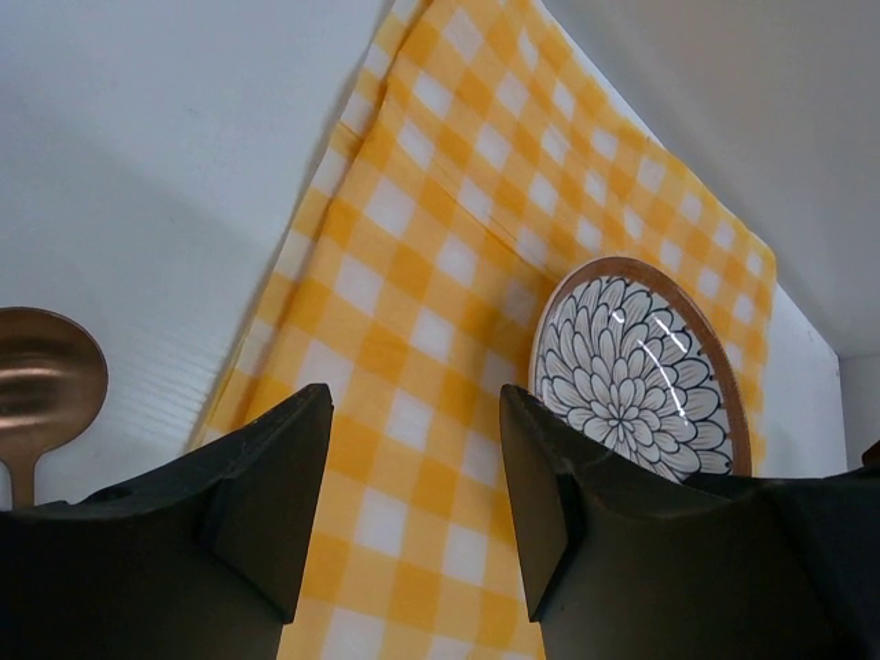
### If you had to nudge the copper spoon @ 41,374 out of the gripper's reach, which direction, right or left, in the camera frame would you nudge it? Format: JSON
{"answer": "left"}

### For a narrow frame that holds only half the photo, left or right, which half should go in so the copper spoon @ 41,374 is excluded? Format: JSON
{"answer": "right"}

